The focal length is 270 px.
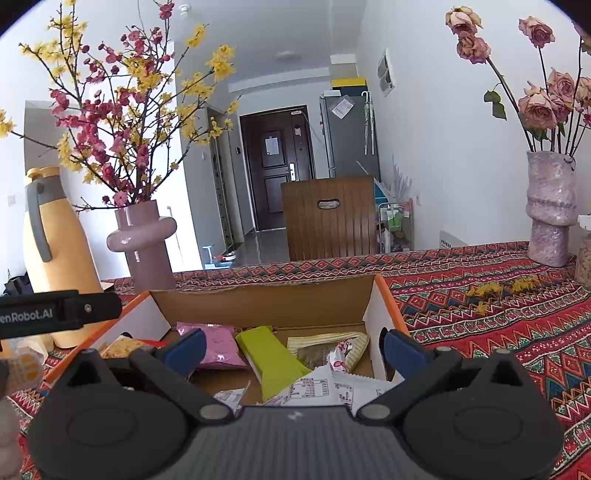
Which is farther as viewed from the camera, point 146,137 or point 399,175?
point 399,175

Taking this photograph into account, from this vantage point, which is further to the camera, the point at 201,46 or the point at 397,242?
the point at 201,46

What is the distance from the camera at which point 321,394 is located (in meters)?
0.167

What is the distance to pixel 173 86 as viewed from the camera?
2.187 m

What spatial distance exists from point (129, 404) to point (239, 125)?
15.956 feet

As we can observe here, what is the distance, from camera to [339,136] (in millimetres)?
2710

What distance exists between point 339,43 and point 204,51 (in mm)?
1661

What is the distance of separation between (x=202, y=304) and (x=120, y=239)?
0.230m

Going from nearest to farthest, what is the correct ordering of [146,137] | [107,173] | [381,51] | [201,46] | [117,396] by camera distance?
[117,396] → [107,173] → [146,137] → [381,51] → [201,46]

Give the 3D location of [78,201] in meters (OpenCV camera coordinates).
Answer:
(-2.652, -0.787, 2.486)

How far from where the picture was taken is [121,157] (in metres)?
0.362

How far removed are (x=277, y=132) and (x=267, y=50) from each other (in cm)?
162.2

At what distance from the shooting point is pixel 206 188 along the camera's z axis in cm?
302.6

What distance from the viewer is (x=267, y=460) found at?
0.041 m

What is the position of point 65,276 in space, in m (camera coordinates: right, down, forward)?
(-0.368, 0.016, 0.322)

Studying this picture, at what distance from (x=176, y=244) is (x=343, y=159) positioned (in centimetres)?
201.6

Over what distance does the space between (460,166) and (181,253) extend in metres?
2.660

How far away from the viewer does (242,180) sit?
4224 millimetres

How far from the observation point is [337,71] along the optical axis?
301.8cm

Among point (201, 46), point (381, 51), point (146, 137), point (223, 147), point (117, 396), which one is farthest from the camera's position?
point (223, 147)

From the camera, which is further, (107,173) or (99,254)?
(99,254)

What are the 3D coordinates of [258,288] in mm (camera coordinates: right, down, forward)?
(-47, 28, 342)

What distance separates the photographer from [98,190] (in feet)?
8.002
